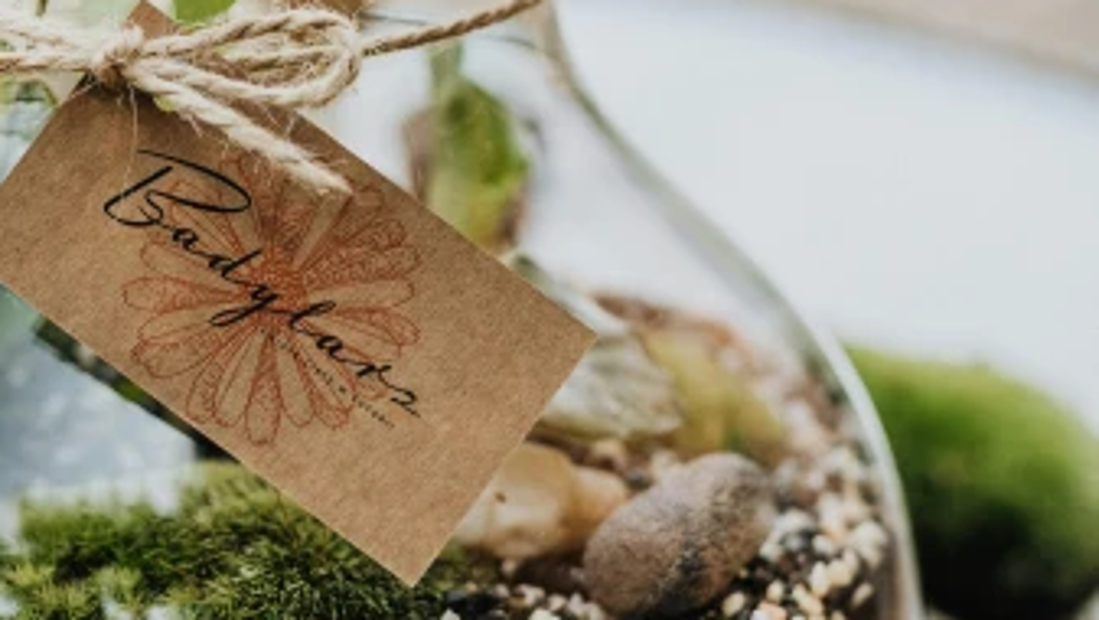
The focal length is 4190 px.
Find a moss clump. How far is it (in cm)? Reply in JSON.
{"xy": [177, 605], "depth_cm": 59.4}
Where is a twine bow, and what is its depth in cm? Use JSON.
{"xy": [158, 63], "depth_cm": 59.1}
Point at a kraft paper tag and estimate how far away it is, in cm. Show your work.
Location: (282, 314)
Endpoints: (14, 171), (516, 445)
Apparent size = sqrt((516 - 14)**2 + (445 - 171)**2) = 572 px
Physical size ~ 8.1 cm
Distance = focal length * physical size / apparent size = 4190 * 8.1 / 572 = 59.3 cm
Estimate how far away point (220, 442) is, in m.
0.591
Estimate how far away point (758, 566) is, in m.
0.625
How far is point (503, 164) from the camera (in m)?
0.650
